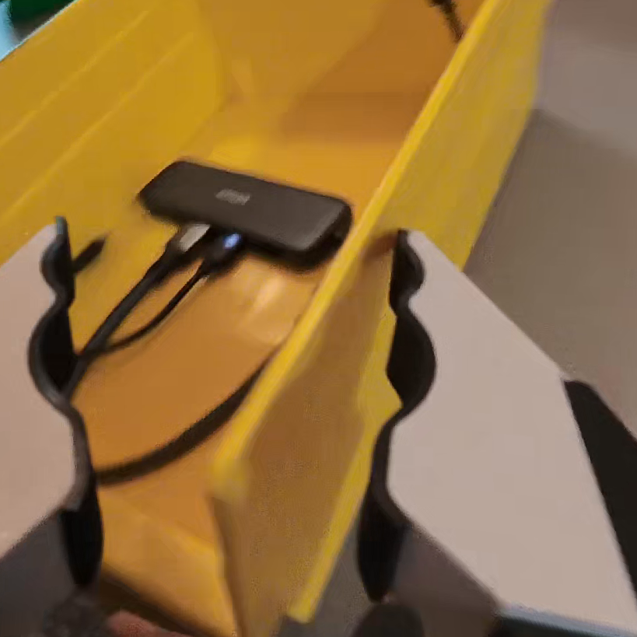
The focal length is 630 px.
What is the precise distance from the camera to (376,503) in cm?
7.6

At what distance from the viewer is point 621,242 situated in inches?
9.98

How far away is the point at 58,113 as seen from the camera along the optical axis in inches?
10.86

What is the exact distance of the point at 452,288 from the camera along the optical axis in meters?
0.112

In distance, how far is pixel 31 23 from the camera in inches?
23.69

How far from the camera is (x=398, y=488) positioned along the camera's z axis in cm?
7.6

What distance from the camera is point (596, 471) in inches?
3.21

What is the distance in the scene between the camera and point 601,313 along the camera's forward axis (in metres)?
0.235

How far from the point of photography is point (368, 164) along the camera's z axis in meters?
0.306
